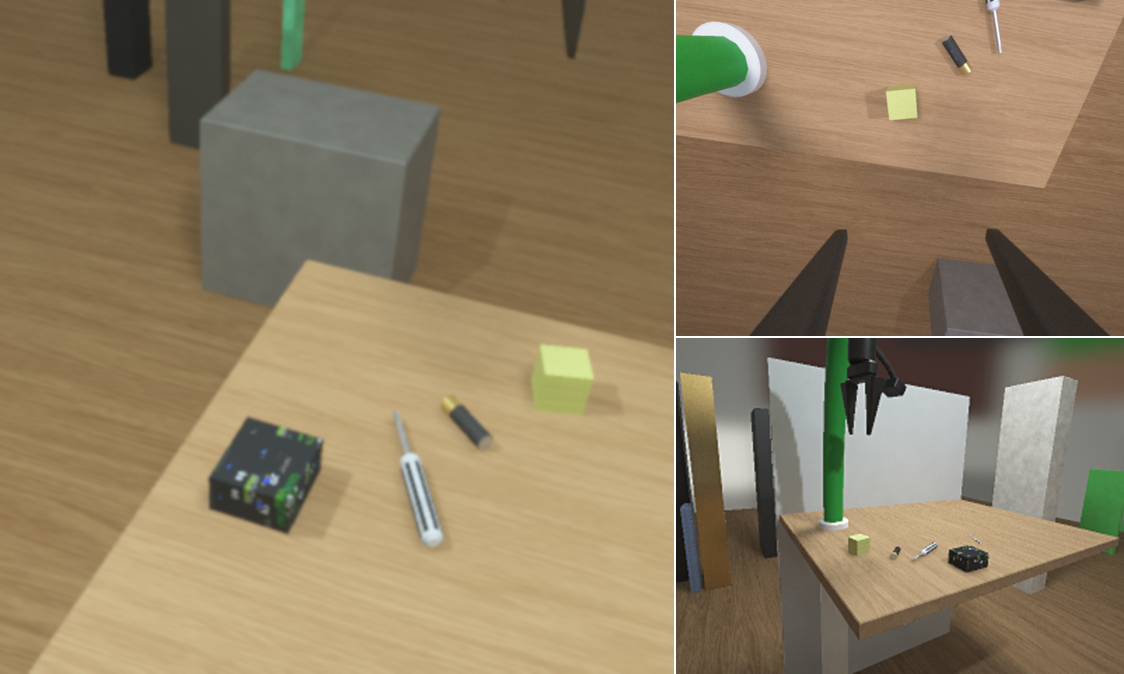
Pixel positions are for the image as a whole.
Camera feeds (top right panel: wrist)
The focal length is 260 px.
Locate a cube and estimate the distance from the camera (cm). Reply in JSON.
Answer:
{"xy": [901, 102], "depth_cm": 32.7}

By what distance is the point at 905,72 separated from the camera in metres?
0.35

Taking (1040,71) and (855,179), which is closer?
(1040,71)

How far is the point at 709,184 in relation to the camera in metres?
1.39

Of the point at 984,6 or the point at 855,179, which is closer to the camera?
the point at 984,6

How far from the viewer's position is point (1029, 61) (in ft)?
1.10

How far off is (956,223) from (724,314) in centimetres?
184.7

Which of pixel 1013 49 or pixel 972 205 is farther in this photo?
pixel 972 205

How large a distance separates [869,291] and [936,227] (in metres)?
0.70

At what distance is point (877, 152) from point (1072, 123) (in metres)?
0.29

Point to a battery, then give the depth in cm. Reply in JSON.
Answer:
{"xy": [956, 55], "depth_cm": 32.1}

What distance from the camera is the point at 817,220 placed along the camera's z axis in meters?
1.47

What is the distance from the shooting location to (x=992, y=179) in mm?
413

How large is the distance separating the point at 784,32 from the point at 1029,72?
1.065 feet

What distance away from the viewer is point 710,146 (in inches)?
50.64

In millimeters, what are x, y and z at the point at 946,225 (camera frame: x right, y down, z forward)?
(264, 324, 1454)

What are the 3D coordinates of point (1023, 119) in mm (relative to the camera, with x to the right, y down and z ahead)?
(177, -70, 368)

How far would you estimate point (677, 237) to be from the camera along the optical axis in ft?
5.13

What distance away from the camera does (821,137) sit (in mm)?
391
